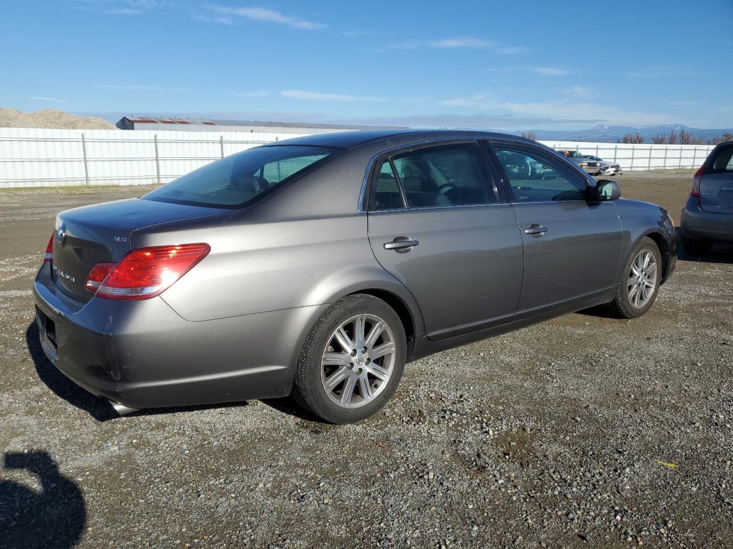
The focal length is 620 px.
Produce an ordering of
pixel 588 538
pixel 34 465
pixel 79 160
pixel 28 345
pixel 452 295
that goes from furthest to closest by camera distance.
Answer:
pixel 79 160
pixel 28 345
pixel 452 295
pixel 34 465
pixel 588 538

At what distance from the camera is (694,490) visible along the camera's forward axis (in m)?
2.77

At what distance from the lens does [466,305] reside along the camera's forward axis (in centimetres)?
386

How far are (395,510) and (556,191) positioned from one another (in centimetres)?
283

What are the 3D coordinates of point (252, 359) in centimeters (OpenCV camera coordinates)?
(-56, 42, 304)

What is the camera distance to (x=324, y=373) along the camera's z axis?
10.9 ft

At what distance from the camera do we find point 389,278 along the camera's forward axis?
341cm

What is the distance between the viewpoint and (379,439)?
3.29 m

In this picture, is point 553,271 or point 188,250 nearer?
point 188,250

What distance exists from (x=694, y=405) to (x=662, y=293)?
3.00m

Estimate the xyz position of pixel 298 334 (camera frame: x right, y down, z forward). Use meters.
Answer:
(-0.34, 0.30, 3.12)

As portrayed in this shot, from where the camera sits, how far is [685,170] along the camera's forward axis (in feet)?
148

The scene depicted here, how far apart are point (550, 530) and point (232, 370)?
1591 mm

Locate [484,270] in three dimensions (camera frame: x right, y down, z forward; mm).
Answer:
(741, -27, 3895)

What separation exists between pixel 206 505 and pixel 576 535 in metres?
1.55

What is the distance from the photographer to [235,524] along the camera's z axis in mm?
2539

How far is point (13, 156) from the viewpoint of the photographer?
23.7m

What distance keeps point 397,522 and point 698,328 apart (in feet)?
12.5

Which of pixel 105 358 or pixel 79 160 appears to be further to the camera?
pixel 79 160

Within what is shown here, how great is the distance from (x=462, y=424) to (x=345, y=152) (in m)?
1.67

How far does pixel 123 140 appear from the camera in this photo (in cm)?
2592

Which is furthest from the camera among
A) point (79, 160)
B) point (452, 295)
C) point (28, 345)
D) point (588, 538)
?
point (79, 160)

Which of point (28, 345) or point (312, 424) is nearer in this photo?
point (312, 424)
